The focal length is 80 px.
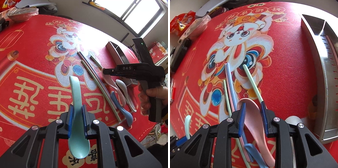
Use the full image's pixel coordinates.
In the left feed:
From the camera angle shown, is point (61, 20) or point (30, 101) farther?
point (61, 20)

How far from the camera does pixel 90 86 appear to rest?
0.22 m

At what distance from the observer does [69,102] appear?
0.557ft

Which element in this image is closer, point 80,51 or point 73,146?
point 73,146

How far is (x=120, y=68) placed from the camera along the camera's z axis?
0.17m

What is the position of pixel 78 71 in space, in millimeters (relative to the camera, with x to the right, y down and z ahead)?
(-16, -35, 225)

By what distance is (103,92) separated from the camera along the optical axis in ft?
0.75

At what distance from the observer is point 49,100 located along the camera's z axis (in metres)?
0.15

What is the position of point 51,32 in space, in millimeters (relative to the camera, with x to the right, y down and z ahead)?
(-135, -225, 271)

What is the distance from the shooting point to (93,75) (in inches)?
9.51

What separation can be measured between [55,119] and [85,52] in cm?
25.3

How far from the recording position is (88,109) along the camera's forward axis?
18.3 centimetres

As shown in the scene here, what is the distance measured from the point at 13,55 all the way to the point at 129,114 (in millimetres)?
399

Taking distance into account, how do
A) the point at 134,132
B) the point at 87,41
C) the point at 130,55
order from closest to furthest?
1. the point at 134,132
2. the point at 87,41
3. the point at 130,55

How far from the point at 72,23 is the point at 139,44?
46.4cm

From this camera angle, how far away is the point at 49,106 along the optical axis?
5.76 inches

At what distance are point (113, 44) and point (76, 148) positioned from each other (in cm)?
50.9
